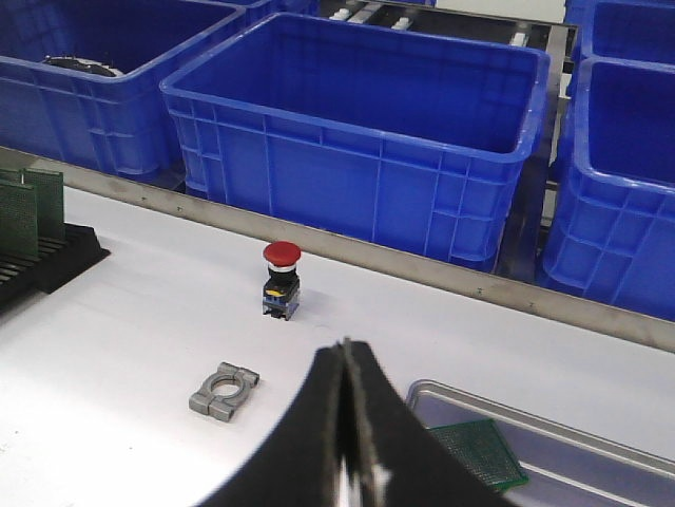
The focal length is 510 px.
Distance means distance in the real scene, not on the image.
Question: Distance, pixel (x=419, y=284) to pixel (x=398, y=297)? Use a full sentence.
Answer: Pixel (x=398, y=297) lies at a distance from pixel (x=419, y=284) of about 0.037 metres.

Question: Distance, pixel (x=310, y=433) to pixel (x=407, y=236)? Use a full sentence.
Answer: Pixel (x=407, y=236) lies at a distance from pixel (x=310, y=433) of about 0.518 metres.

Question: Distance, pixel (x=517, y=442) to pixel (x=602, y=205)? Use a full sentence.
Answer: Pixel (x=602, y=205) lies at a distance from pixel (x=517, y=442) of about 0.221 metres.

